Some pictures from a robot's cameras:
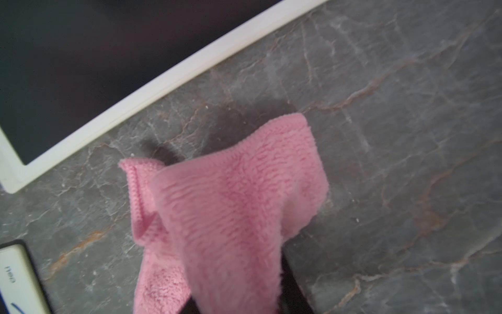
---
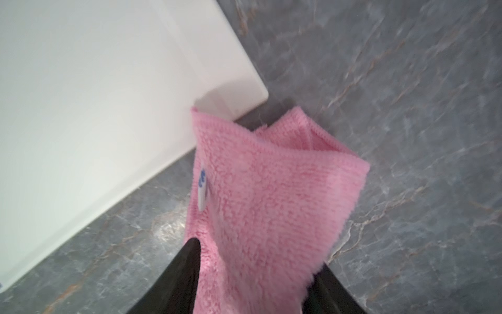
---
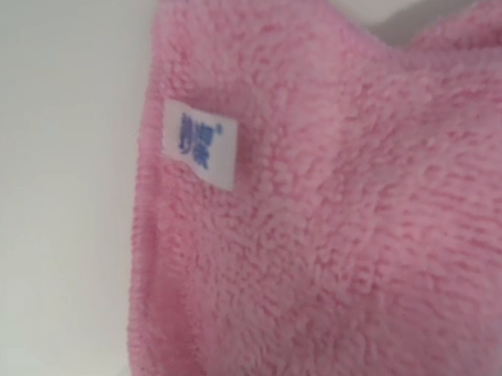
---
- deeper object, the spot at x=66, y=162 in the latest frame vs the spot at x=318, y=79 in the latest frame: the spot at x=66, y=162 in the latest frame
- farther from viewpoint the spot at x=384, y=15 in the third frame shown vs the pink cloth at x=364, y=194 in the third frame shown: the spot at x=384, y=15 in the third frame shown
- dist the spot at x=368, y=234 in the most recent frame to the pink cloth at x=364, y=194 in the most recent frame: 0.6 cm
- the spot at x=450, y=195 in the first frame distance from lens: 8.8 cm
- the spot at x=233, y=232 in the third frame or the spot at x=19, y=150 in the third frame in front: the spot at x=233, y=232 in the third frame
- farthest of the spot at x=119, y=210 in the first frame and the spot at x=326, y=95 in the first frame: the spot at x=119, y=210 in the first frame
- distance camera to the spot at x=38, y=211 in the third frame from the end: 11.7 cm
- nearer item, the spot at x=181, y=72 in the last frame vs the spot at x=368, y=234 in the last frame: the spot at x=368, y=234 in the last frame
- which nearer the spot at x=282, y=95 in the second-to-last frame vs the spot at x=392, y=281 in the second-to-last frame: the spot at x=282, y=95 in the second-to-last frame
